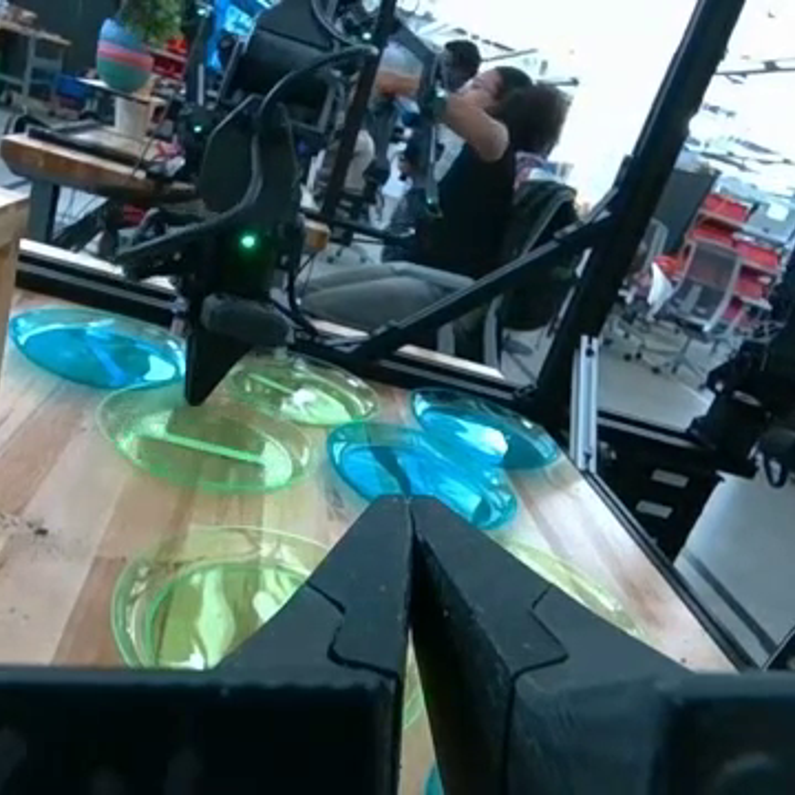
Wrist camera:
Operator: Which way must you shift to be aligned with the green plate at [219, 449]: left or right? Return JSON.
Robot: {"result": "left"}
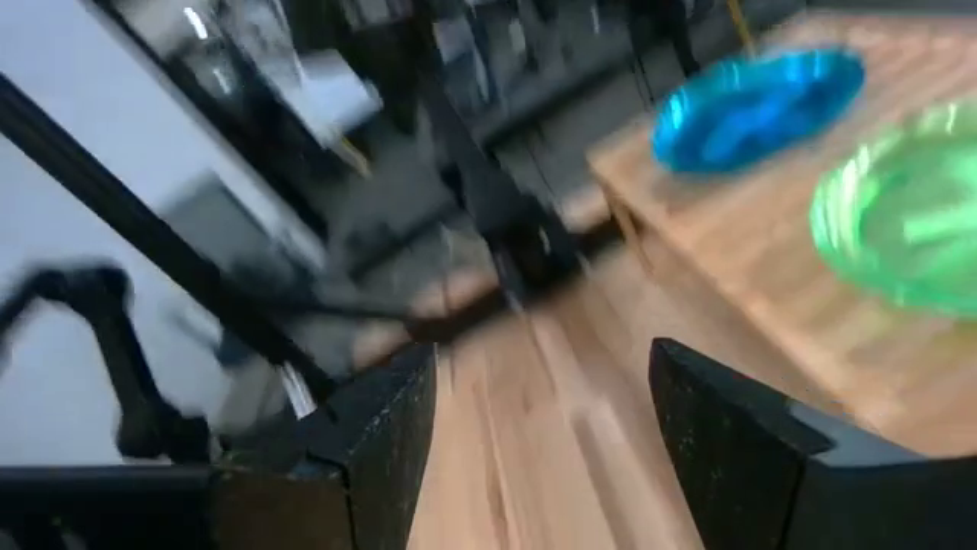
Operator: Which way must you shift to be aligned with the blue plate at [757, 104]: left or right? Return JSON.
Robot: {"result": "right"}
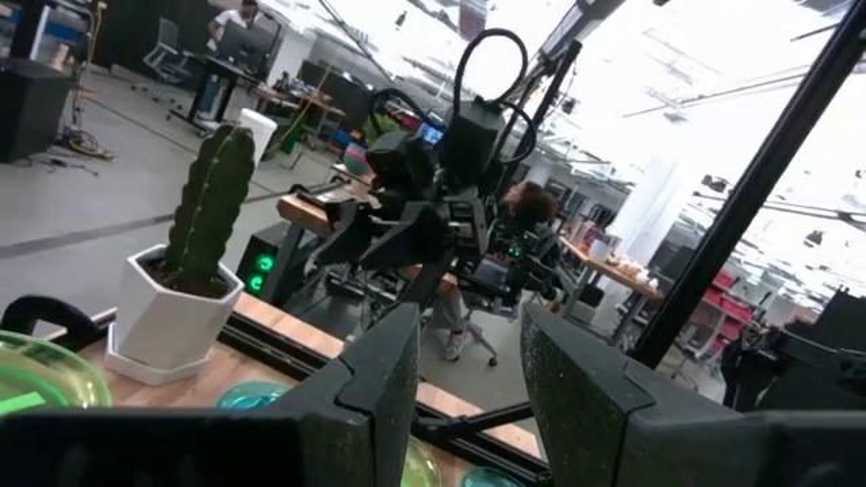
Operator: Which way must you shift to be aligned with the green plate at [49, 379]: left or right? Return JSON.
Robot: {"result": "left"}
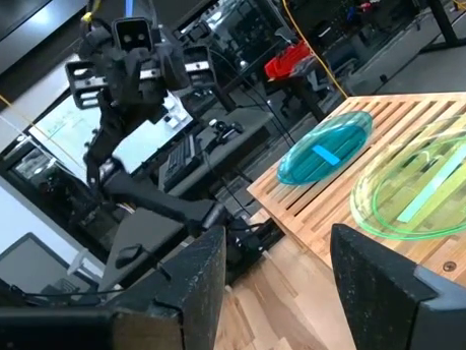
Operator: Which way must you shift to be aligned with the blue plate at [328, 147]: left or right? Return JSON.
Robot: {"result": "right"}
